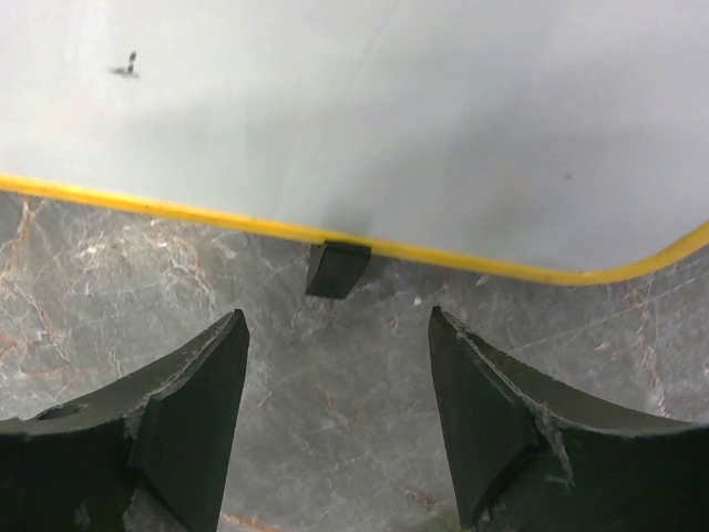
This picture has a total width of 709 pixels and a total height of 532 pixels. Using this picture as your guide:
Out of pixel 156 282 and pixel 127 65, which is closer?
pixel 127 65

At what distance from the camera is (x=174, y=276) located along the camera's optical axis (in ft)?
0.54

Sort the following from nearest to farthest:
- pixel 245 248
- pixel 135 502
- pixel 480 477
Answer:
pixel 135 502 < pixel 480 477 < pixel 245 248

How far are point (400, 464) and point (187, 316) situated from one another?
0.11 m

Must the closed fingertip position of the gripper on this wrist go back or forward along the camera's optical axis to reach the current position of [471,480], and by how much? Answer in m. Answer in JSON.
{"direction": "back", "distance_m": 0.048}

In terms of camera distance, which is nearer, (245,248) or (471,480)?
(471,480)

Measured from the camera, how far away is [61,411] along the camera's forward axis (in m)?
0.07

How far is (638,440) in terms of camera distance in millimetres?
44

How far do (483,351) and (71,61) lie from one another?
0.11 meters

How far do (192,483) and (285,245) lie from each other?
0.09m

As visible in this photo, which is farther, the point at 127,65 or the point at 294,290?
the point at 294,290

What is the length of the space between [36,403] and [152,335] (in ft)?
0.18

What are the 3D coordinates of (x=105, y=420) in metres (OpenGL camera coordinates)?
(-0.033, -0.021, -0.062)

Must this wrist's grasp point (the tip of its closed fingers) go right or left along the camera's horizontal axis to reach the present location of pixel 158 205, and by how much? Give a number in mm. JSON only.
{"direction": "left", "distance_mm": 51}

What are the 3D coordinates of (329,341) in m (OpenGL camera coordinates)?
(-0.009, -0.028, -0.177)

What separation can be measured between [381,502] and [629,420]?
6.33 inches

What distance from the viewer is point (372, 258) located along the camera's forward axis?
0.17 m

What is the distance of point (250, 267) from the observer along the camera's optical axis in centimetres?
16.5

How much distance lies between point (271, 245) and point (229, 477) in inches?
4.01

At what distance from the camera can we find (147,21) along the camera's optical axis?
0.09 metres

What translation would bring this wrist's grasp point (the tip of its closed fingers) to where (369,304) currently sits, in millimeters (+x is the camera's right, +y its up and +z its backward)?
(10, 4, -23)

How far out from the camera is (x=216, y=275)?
165mm

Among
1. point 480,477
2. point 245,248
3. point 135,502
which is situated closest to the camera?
point 135,502

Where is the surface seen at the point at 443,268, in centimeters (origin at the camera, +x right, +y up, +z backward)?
(3.1, -0.1, -17.0)

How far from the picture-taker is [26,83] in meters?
0.10

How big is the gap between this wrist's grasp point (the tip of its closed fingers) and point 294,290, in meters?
0.03

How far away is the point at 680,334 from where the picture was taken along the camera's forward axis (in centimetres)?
18.6
